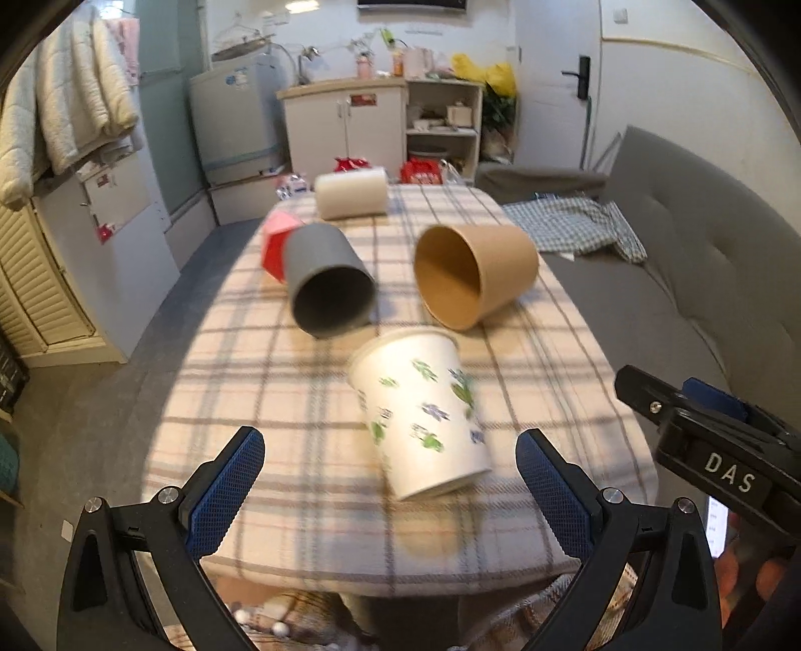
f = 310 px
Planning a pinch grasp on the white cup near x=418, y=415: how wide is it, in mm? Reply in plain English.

The white cup near x=418, y=415 is roughly 59 mm across.

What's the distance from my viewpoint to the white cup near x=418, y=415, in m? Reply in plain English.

Looking through the camera, the white cup near x=418, y=415 is about 0.143 m away.

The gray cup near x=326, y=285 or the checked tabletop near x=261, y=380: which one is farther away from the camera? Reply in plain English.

Seen from the camera, of the gray cup near x=326, y=285 and the checked tabletop near x=261, y=380 the further one is the gray cup.

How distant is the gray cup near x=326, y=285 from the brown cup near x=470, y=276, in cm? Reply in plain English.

The brown cup near x=470, y=276 and the gray cup near x=326, y=285 are 14.6 cm apart.

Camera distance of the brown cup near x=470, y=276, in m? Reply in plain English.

The brown cup near x=470, y=276 sits 0.303 m from the camera.

